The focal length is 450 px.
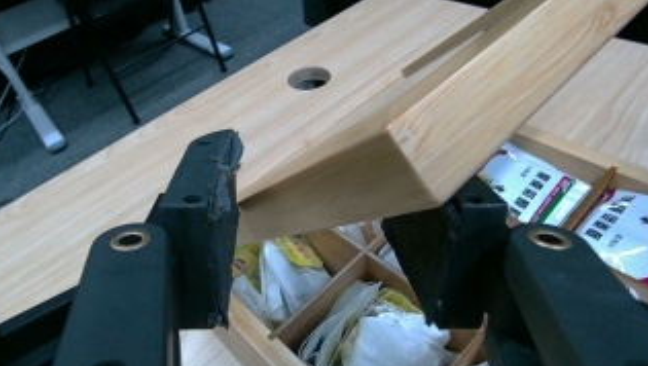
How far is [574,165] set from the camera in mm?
289

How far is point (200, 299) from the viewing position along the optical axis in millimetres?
83

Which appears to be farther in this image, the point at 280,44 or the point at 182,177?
the point at 280,44

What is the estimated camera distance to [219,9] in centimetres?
230.6

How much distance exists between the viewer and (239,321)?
22.1 centimetres

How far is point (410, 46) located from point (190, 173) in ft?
1.646

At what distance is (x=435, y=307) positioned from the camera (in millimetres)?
90

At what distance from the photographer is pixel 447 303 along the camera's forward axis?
0.289ft

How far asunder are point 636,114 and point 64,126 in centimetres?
180.1

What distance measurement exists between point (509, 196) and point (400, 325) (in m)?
0.112

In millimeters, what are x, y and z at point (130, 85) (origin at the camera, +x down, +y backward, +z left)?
(-420, -1838, 830)

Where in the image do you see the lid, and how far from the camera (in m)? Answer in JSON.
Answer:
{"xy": [507, 87], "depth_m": 0.075}

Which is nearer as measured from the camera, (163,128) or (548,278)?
(548,278)

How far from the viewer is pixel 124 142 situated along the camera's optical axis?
1.505ft

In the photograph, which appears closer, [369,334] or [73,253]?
[369,334]

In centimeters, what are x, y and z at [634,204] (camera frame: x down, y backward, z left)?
(1.2, -26.4, -17.2)

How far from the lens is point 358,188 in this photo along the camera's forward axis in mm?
79

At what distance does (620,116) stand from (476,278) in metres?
0.418
